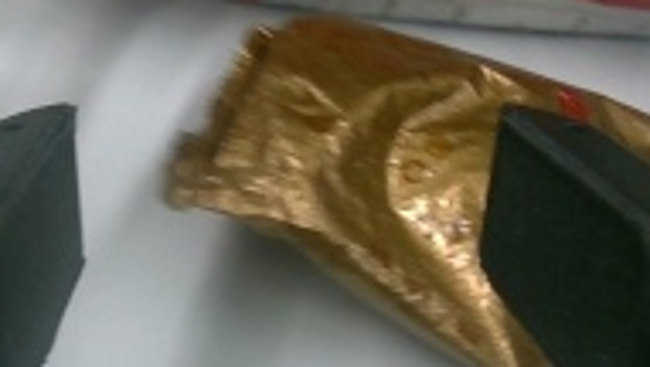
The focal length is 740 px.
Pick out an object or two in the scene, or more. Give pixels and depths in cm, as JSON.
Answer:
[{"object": "gold packet", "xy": [382, 181], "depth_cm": 15.8}]

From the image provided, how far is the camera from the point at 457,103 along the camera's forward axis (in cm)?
17.8

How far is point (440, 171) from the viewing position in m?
0.17

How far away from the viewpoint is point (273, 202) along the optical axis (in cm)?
14.4

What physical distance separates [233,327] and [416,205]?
0.05 metres

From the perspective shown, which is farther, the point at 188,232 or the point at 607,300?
the point at 188,232

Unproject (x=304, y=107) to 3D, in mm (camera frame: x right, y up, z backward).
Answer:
(-5, 17, -161)

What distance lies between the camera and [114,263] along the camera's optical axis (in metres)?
0.16

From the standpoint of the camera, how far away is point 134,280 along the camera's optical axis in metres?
0.16

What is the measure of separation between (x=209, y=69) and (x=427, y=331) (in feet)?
0.31

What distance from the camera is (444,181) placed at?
0.17 metres

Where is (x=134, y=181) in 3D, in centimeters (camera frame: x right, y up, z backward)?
(-4.7, 0.0, -17.6)

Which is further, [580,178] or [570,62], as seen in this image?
[570,62]

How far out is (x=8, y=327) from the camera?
7.5 cm

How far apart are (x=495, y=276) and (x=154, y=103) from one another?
0.11m

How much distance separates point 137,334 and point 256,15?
108 millimetres

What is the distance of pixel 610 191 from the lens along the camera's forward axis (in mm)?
85

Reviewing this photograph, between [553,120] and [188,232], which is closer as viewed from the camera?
[553,120]
